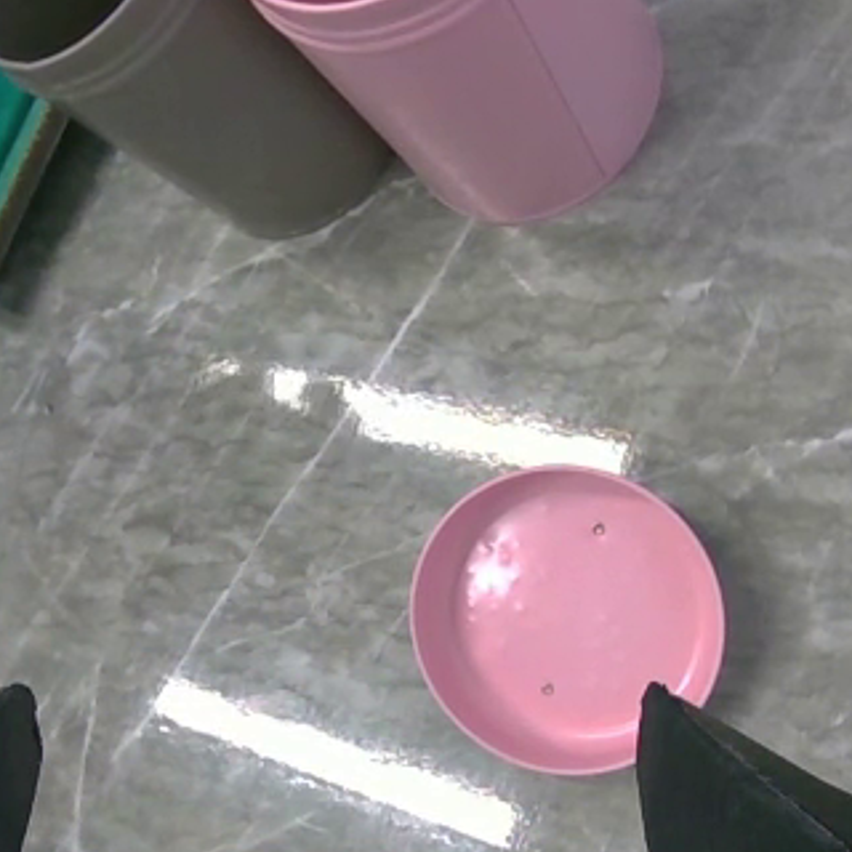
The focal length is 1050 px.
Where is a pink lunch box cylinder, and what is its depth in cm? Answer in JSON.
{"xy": [504, 67], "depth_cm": 31.2}
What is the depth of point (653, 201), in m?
0.40
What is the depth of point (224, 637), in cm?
46.5
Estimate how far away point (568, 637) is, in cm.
39.1
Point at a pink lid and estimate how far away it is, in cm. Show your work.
Location: (565, 589)
Opposite edges: (453, 715), (678, 515)
Span in the image = √((678 - 453)² + (715 - 515)²) = 301 px
Physical span ≈ 11.0 cm
Distance from the camera = focal length × physical span / span in the image = 1050 × 11.0 / 301 = 38.4 cm
